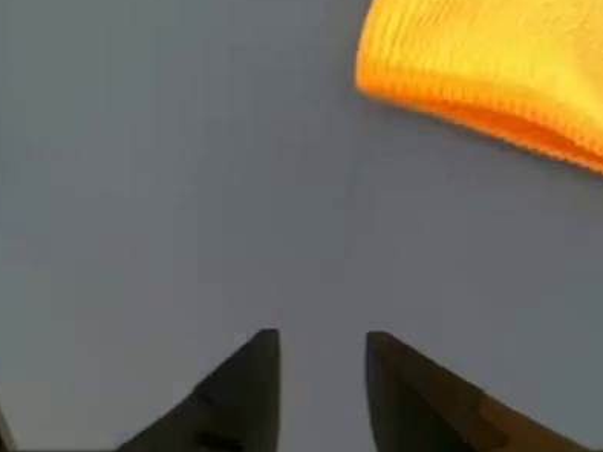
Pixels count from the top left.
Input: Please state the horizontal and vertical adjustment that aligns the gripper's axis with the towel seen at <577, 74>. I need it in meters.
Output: Right: 0.067m and up: 0.058m.
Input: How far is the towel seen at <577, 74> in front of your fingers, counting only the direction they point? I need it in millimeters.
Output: 38mm.
